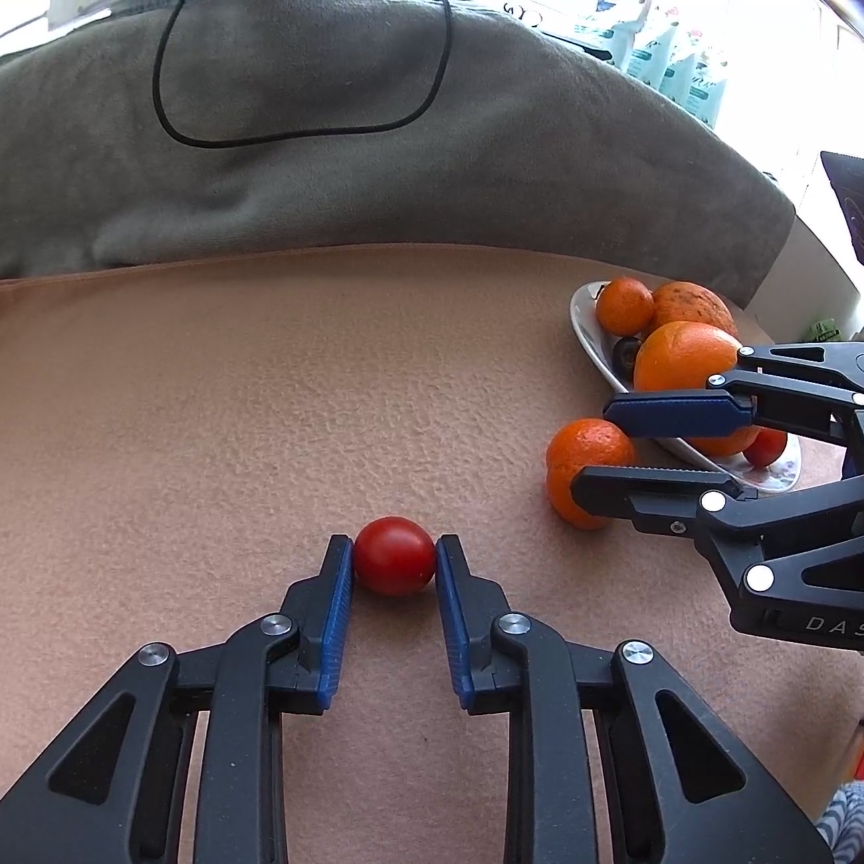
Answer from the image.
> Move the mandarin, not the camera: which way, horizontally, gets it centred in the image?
left
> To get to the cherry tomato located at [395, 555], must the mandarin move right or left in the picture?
left
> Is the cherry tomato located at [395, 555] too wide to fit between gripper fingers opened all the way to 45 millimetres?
no
